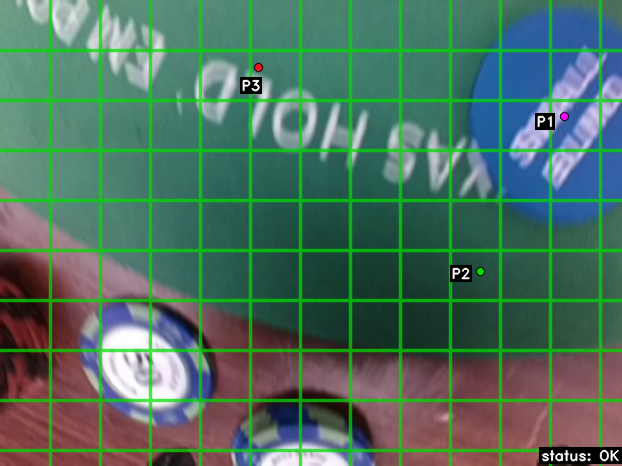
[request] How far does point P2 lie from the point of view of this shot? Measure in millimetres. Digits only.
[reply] 102
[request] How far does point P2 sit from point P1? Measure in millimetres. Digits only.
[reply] 41
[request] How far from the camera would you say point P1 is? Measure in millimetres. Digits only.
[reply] 86
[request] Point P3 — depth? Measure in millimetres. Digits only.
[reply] 91
